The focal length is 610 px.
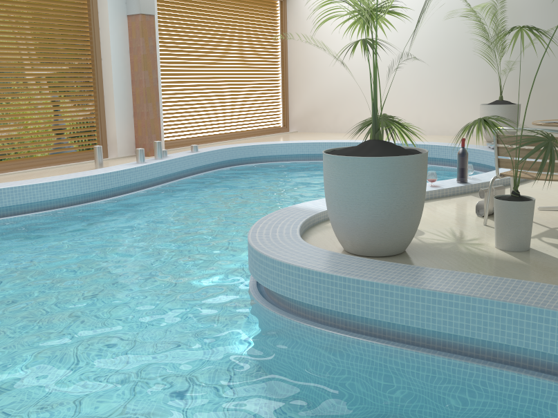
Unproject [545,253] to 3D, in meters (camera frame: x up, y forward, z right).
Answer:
(-0.28, 3.84, 1.65)

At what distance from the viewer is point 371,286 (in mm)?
3156

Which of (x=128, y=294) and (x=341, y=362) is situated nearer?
(x=341, y=362)

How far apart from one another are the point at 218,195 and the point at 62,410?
509 cm

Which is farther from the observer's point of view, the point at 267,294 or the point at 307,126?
the point at 307,126

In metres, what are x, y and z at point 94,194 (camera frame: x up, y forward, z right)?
(0.18, 7.38, -2.24)

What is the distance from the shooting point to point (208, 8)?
38.3 ft

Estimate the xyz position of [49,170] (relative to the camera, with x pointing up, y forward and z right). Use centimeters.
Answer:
(53, 832, -314)

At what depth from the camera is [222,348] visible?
318 cm

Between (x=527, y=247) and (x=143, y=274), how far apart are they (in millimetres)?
2613

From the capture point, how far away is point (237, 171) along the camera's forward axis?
31.5 feet

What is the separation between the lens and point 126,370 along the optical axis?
2956 mm

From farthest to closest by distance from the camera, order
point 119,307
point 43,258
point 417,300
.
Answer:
point 43,258 > point 119,307 > point 417,300

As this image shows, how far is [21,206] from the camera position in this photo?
6674mm

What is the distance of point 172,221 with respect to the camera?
6.17 meters

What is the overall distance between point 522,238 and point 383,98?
9.08 m

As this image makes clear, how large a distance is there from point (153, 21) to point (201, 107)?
2544mm

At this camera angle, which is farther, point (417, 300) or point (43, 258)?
point (43, 258)

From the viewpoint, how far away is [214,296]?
3.95m

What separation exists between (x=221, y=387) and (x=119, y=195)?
207 inches

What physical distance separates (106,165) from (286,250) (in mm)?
5617

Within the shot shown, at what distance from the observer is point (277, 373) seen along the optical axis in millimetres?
2902

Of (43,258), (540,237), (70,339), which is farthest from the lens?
(43,258)
